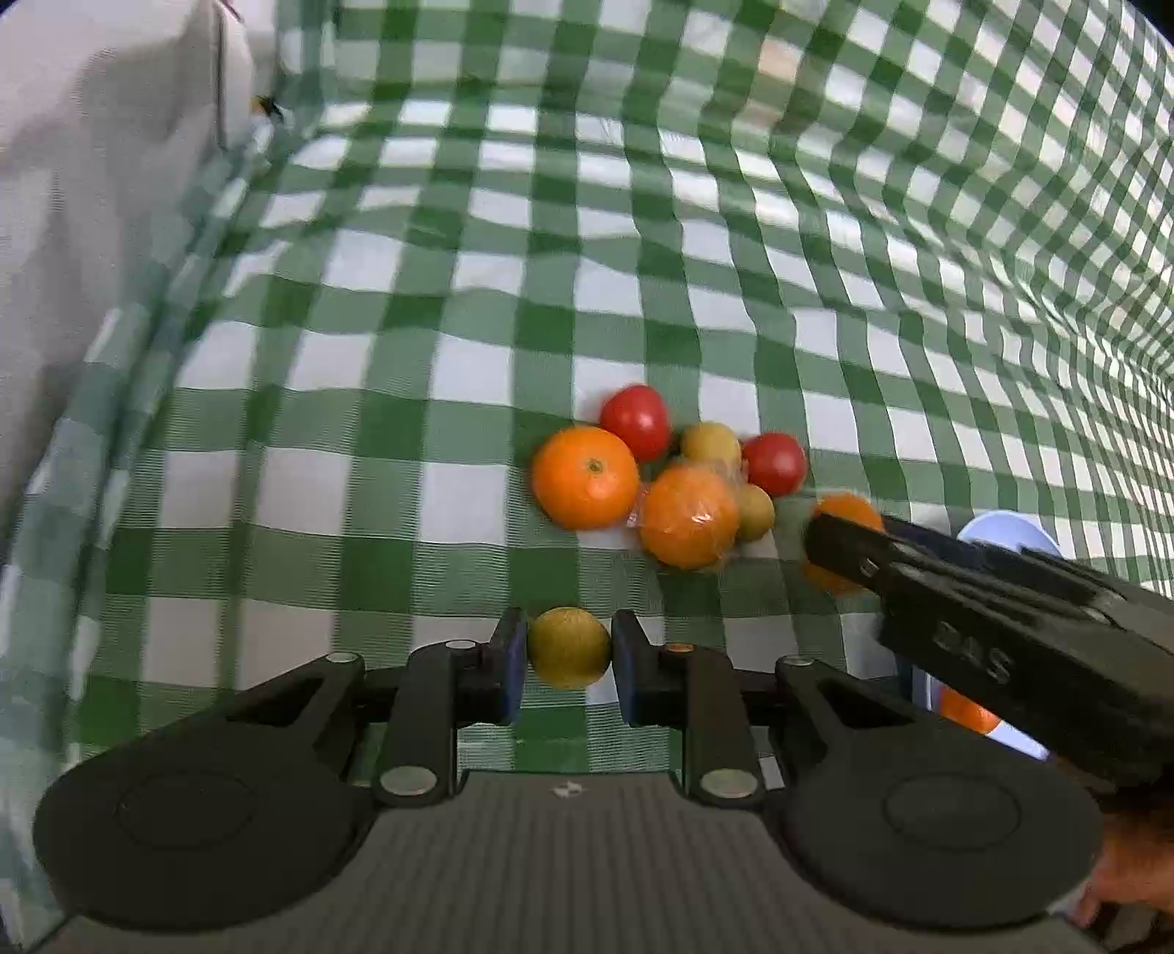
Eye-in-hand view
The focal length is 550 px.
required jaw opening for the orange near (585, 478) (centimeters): 3.9
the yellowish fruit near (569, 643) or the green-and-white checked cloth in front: yellowish fruit
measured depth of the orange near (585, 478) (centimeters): 19.0
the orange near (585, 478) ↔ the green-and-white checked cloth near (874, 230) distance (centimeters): 34.8
